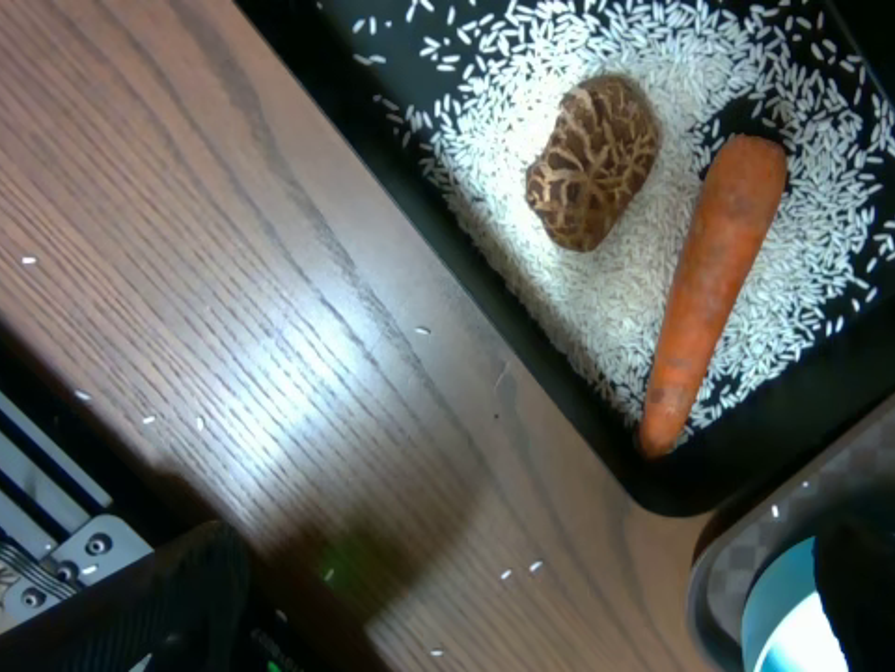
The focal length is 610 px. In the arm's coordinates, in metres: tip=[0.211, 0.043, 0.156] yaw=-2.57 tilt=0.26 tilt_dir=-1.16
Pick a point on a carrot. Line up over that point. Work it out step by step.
Carrot: at (744, 178)
Where the gripper would land: (513, 347)
Error right in the picture ~ 0.082 m
Error up in the picture ~ 0.066 m
Picture right, in the arm's axes = (cos(yaw), sin(yaw)) = (cos(-2.57), sin(-2.57)) = (-0.841, -0.541)
Picture up, in the arm's axes = (-sin(yaw), cos(yaw)) = (0.541, -0.841)
Move = error right * picture right + error up * picture up = 0.082 * (-0.841, -0.541) + 0.066 * (0.541, -0.841) = (-0.033, -0.100) m
New position = tip + move = (0.211, 0.043) + (-0.033, -0.100) = (0.178, -0.057) m
Distance to move = sqrt((-0.033)**2 + (-0.100)**2) = 0.105 m
Already lined up (within 0.02 m)? 0.105 >= 0.02, so no
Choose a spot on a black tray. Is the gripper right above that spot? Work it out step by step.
Black tray: at (744, 454)
Where the gripper would land: (513, 347)
Error right in the picture ~ 0.096 m
Error up in the picture ~ -0.044 m
Picture right, in the arm's axes = (cos(yaw), sin(yaw)) = (cos(-2.57), sin(-2.57)) = (-0.841, -0.541)
Picture up, in the arm's axes = (-sin(yaw), cos(yaw)) = (0.541, -0.841)
Move = error right * picture right + error up * picture up = 0.096 * (-0.841, -0.541) + (-0.044) * (0.541, -0.841) = (-0.105, -0.015) m
New position = tip + move = (0.211, 0.043) + (-0.105, -0.015) = (0.106, 0.028) m
Distance to move = sqrt((-0.105)**2 + (-0.015)**2) = 0.106 m
Lined up (within 0.02 m)? 0.106 >= 0.02, so no
